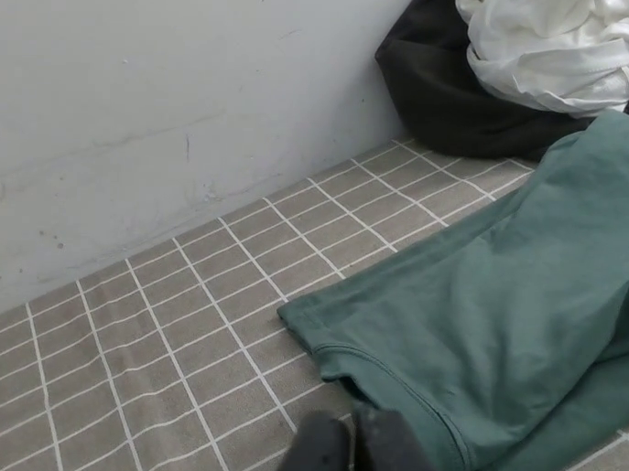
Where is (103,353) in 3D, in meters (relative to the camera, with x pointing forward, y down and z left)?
(0.658, 0.094, 0.168)

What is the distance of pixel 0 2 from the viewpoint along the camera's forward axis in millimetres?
686

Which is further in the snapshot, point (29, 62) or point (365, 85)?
point (365, 85)

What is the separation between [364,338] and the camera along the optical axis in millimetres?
491

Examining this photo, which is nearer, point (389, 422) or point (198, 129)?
point (389, 422)

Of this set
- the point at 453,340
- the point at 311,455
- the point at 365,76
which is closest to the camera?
the point at 311,455

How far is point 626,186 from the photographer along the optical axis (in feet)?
1.89

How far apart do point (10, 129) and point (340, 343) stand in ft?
1.32

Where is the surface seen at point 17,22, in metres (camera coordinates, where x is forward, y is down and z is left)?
(0.696, -0.175, 0.244)

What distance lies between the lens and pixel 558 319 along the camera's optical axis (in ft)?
1.56

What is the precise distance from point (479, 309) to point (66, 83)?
16.80 inches

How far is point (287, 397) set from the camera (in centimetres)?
54.4

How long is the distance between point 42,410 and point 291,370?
0.20m

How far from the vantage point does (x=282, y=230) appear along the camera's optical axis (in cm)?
74.8

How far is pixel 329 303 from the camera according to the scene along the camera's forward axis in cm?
61.1

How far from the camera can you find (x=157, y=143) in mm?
778

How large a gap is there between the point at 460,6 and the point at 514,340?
0.41 meters

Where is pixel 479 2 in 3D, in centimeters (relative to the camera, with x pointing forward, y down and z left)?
(75.5, -21.1, -14.9)

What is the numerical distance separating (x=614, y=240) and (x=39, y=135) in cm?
49.1

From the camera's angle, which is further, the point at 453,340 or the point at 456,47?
the point at 456,47

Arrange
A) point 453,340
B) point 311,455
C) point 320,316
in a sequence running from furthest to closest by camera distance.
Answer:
point 320,316
point 453,340
point 311,455

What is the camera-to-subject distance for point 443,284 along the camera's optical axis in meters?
0.54

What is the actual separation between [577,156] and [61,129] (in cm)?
44.0
